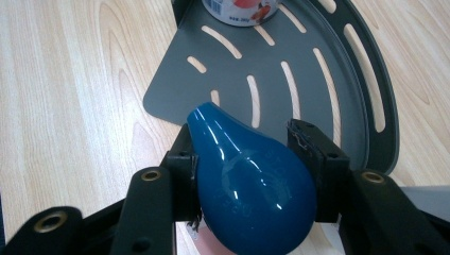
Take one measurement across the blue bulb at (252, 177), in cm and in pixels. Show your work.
Actual size ~ 3.8 cm
Edges: (198, 185), (307, 169)
Size in pixels = sqrt((307 - 198)**2 + (185 - 169)**2) = 110 px
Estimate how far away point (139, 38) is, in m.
0.25
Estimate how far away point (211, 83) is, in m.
0.23
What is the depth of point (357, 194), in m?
0.07
